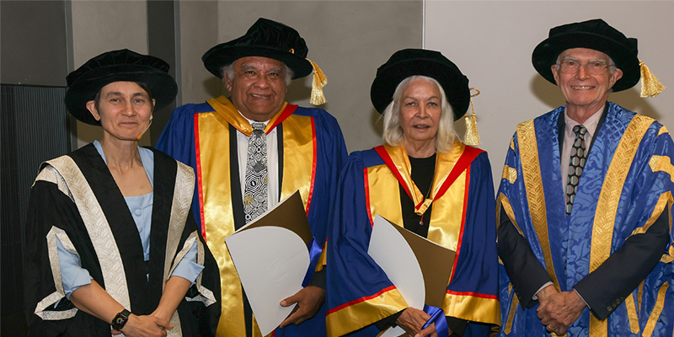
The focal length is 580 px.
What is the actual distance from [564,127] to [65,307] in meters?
2.26

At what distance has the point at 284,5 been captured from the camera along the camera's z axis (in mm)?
4641

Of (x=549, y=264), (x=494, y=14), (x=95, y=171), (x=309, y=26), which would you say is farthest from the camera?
(x=309, y=26)

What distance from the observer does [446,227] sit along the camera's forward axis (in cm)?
262

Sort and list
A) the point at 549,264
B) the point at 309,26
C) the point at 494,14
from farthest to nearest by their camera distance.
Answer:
the point at 309,26 → the point at 494,14 → the point at 549,264

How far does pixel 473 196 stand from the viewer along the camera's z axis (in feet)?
8.77

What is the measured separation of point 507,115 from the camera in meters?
3.90

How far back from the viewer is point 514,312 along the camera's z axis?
2746 mm

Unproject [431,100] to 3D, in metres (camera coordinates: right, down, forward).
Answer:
(0.44, -0.31, 2.66)

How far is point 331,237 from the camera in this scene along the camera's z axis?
2.69 metres

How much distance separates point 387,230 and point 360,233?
0.76 ft

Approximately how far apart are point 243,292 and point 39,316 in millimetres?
1002

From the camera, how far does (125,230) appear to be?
219cm

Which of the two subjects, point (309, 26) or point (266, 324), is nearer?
point (266, 324)

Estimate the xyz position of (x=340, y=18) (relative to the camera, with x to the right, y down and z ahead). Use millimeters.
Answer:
(30, -1175, 4520)

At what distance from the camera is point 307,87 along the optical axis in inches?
185

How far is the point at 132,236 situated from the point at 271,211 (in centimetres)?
58

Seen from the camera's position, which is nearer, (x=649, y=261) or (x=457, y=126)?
(x=649, y=261)

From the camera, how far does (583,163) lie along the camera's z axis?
260 centimetres

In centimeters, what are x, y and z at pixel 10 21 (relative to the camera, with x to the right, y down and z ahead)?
(-160, -72, 284)

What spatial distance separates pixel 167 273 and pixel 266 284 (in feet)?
1.54

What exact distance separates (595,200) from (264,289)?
1509mm

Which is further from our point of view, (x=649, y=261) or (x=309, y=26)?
(x=309, y=26)
